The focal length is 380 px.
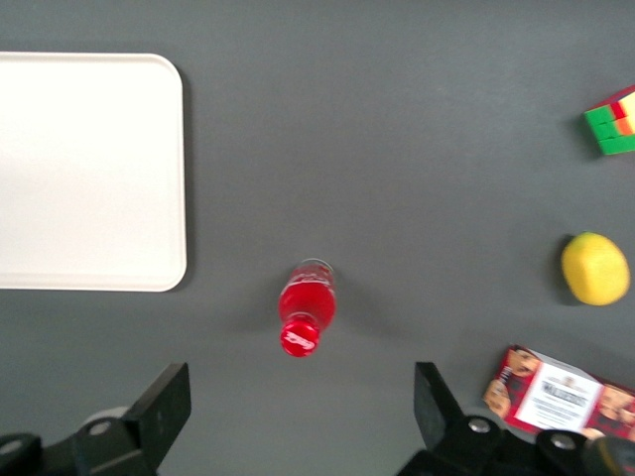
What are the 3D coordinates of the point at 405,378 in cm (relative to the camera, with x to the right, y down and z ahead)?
(10.2, 17.1, 46.6)

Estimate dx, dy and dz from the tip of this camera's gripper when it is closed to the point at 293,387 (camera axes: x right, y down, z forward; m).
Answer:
(-0.026, 0.129, 0.312)

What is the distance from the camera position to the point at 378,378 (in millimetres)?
466

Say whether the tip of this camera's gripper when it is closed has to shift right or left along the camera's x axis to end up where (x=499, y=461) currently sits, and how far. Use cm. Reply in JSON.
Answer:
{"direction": "right", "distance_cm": 5.0}

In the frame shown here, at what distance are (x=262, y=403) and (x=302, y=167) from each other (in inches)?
11.47

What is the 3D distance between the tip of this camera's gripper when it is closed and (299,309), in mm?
149

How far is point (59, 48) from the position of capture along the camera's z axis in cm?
41.4

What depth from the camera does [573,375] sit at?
1.355 ft

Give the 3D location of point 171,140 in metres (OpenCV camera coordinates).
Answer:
(-0.169, -0.110, 0.427)

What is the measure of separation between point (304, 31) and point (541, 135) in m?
0.288

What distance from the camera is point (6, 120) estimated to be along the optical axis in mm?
423

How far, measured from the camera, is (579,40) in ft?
1.357

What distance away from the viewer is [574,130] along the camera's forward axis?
42.6 cm

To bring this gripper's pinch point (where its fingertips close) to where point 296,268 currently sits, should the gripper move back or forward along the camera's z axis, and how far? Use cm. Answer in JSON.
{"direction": "forward", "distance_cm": 28.9}

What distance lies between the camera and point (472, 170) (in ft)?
1.419

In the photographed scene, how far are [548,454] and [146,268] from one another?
445 millimetres

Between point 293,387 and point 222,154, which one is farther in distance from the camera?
point 293,387

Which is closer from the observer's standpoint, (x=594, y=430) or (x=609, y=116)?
(x=609, y=116)

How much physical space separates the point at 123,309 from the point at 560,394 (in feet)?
1.662

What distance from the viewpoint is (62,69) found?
1.366 feet

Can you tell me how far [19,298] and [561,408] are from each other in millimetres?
635

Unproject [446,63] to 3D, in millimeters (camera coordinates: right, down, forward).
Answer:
(137, -192, 417)

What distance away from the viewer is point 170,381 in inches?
4.95

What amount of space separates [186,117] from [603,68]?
0.465 metres

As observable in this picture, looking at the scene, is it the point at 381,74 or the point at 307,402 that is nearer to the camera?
the point at 381,74
